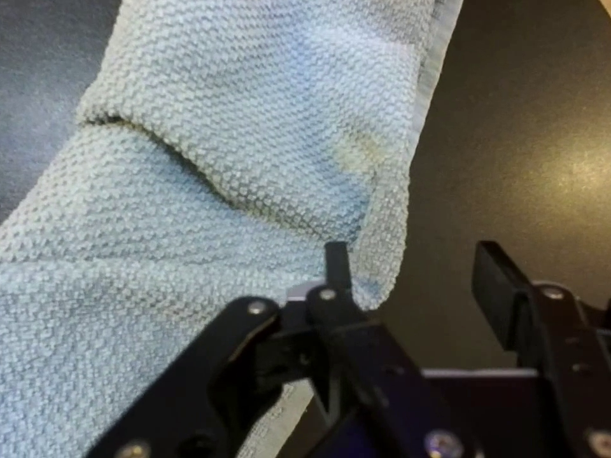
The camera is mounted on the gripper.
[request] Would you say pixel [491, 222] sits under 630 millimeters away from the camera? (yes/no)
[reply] Yes.
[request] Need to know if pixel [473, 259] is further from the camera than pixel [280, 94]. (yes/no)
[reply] Yes.
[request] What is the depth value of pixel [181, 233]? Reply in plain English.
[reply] The distance between the lens and pixel [181, 233] is 189 millimeters.
